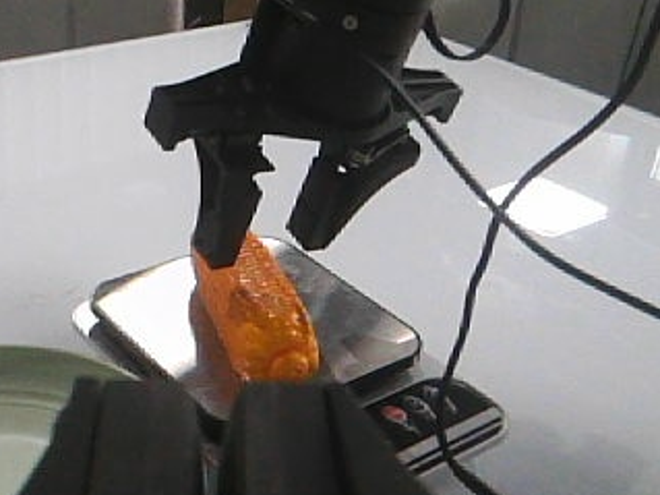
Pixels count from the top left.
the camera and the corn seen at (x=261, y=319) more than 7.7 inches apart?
yes
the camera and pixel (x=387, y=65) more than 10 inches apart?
yes
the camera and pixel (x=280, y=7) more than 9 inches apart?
yes
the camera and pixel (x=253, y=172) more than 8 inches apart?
yes
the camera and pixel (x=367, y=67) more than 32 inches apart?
no
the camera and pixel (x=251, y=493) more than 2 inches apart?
yes
